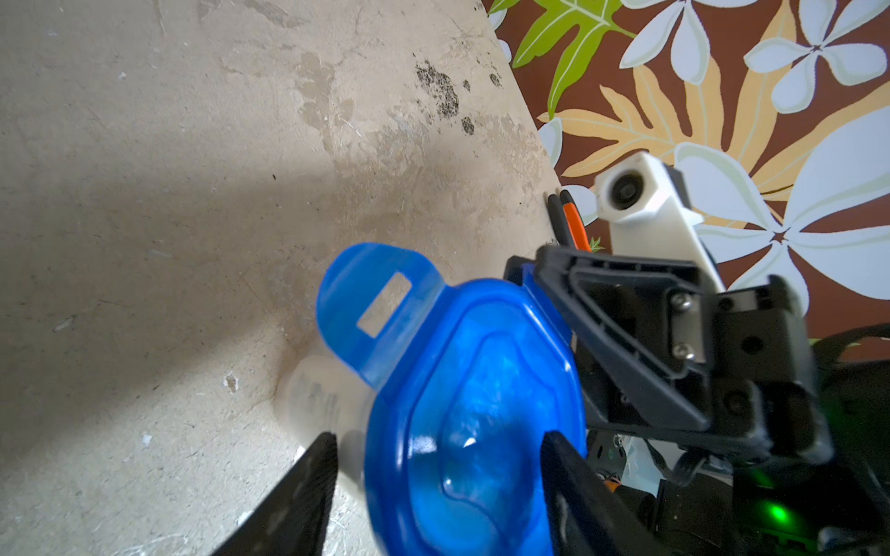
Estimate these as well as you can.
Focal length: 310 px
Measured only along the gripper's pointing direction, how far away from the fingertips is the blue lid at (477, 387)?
0.5 centimetres
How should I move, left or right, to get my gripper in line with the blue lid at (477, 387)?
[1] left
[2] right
[2]
